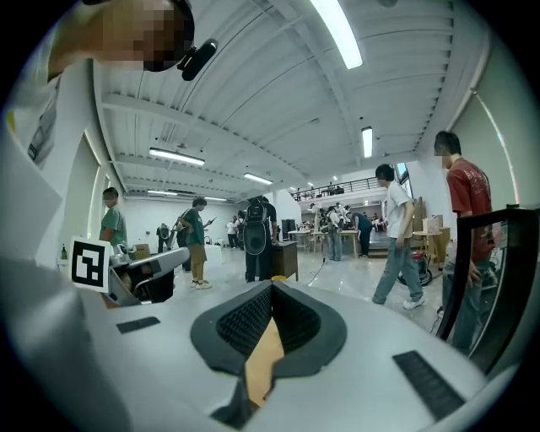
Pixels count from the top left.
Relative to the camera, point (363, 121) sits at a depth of 1.7 metres.
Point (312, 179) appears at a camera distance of 4.3 metres.
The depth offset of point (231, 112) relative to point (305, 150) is -1.3 metres.
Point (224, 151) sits 2.7 metres from the camera.
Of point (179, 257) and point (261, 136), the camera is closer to point (179, 257).
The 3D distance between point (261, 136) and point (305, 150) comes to 1.2 metres.
